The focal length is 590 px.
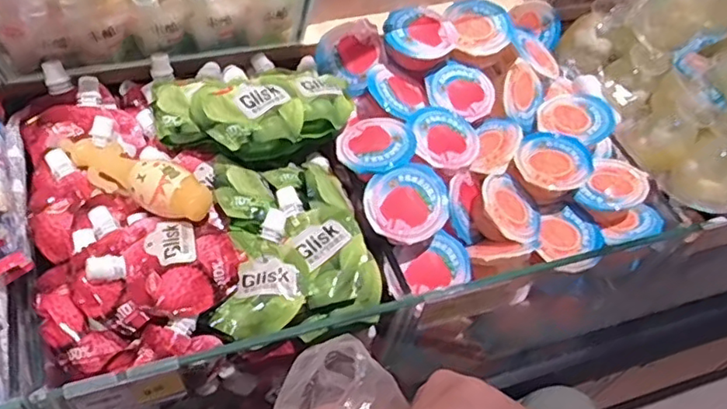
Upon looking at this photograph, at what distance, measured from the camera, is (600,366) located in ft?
2.816

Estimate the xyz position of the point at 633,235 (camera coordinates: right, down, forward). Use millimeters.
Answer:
(267, 31, 606)

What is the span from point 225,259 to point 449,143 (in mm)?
248

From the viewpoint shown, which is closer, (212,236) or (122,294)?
(122,294)

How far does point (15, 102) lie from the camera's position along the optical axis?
559 millimetres

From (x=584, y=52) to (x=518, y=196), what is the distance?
0.893 feet

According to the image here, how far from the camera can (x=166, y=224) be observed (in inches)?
19.29

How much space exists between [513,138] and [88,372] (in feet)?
1.460

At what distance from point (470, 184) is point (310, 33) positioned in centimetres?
26.1

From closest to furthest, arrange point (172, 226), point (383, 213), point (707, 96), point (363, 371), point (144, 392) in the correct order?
point (363, 371) < point (144, 392) < point (172, 226) < point (383, 213) < point (707, 96)

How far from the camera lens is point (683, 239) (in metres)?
0.629

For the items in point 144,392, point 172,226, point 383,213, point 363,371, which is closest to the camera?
point 363,371

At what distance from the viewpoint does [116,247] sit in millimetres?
474

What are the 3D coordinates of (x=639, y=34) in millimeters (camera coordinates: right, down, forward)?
(324, -199, 732)

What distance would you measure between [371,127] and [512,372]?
41.3 cm

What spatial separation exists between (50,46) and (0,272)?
0.210m

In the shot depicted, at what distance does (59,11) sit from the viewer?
0.489 meters

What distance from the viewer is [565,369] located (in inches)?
32.37

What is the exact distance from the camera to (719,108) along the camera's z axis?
2.238ft

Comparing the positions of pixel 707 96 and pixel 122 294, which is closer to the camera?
pixel 122 294

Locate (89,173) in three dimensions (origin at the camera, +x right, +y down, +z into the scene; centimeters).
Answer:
(-24.6, -2.8, 51.4)

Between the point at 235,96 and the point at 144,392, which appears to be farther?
the point at 235,96

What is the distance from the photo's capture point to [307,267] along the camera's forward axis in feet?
1.616
